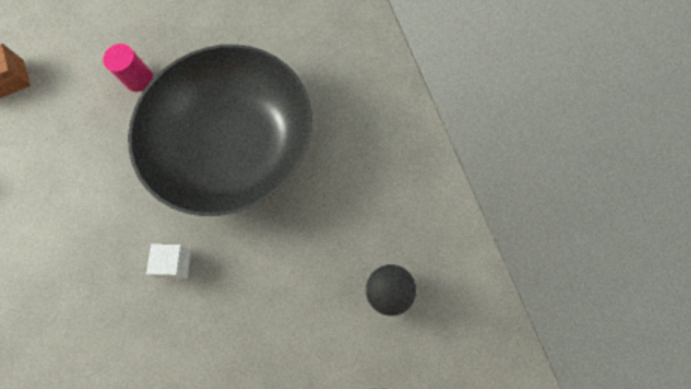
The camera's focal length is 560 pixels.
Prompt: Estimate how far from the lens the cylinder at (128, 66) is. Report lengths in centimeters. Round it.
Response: About 50 centimeters

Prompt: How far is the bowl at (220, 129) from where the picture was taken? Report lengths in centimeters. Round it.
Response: About 51 centimeters

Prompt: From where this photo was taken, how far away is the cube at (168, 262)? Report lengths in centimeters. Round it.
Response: About 46 centimeters

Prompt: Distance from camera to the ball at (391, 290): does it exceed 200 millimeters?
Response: Yes

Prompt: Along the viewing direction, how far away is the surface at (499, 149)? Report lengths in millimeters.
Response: About 1341 millimeters

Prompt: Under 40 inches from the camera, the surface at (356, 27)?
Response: Yes

